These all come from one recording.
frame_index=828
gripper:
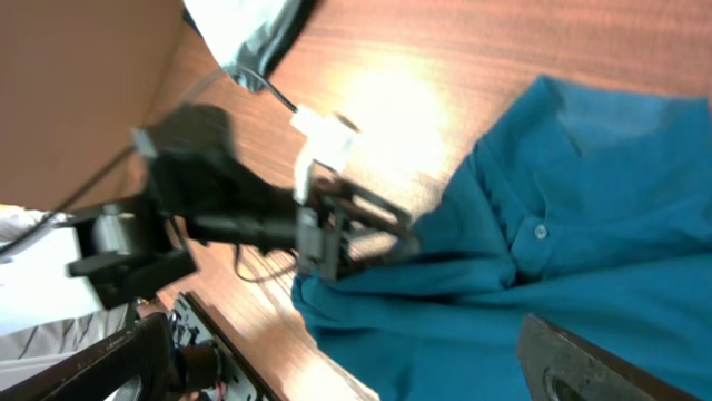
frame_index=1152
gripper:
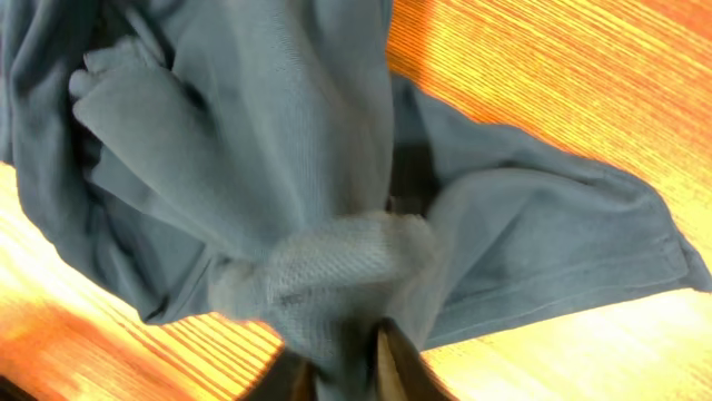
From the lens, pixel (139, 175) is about 0.22 meters away.
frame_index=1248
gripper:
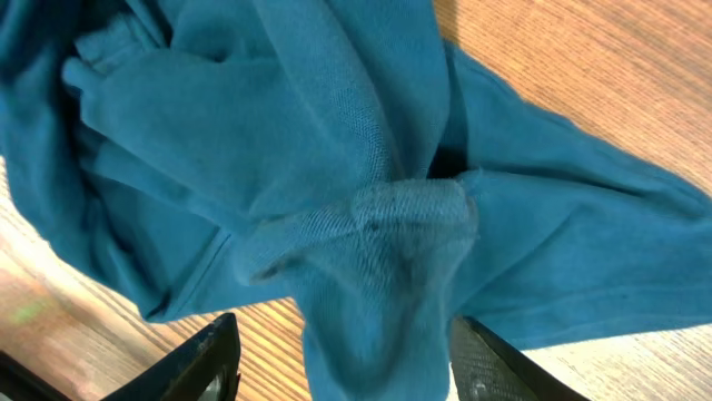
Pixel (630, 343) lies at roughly 0.22 meters from the camera.
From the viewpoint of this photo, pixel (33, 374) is 0.32 meters away.
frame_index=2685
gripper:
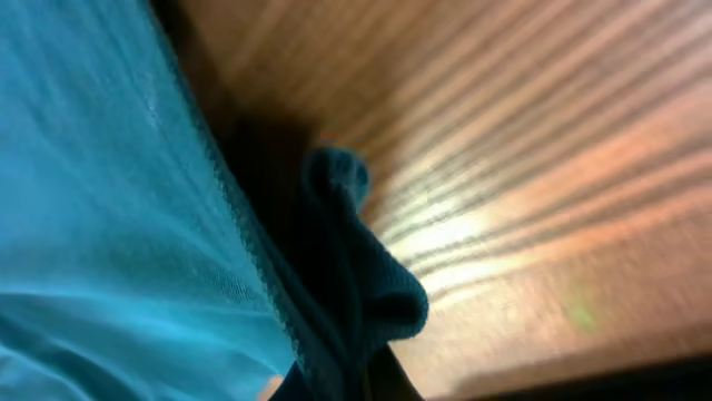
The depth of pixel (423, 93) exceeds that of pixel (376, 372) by 0.06 meters.
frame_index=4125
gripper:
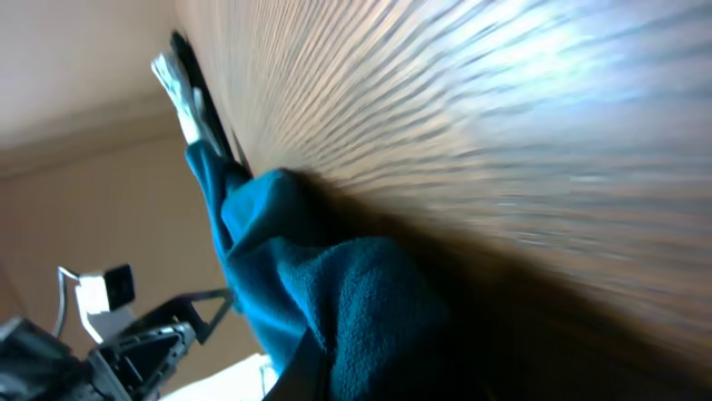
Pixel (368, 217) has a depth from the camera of 0.12 meters.
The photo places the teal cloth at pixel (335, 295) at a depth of 0.08 meters.
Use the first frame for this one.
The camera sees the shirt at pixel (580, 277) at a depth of 0.30 meters.
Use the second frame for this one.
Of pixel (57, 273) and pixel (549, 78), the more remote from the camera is pixel (57, 273).
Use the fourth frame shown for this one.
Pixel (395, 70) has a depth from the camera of 0.12 meters.
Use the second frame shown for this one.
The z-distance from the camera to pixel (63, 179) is 0.25 meters.
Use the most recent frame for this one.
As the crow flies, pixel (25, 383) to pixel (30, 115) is 0.74 meters.
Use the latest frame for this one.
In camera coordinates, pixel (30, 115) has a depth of 0.81 meters.
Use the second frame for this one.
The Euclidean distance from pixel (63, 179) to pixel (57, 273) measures 0.11 meters.
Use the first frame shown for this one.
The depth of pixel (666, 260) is 0.28 meters.
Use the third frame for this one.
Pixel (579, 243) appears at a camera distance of 0.21 meters.
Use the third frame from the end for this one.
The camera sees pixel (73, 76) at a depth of 0.21 meters.
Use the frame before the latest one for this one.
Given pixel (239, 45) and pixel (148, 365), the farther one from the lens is pixel (148, 365).
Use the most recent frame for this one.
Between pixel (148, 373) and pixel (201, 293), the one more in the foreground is pixel (148, 373).
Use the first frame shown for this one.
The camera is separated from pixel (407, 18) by 0.49 meters.
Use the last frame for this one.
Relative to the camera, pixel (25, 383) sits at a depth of 0.33 meters.
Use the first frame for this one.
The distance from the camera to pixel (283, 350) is 0.49 meters.
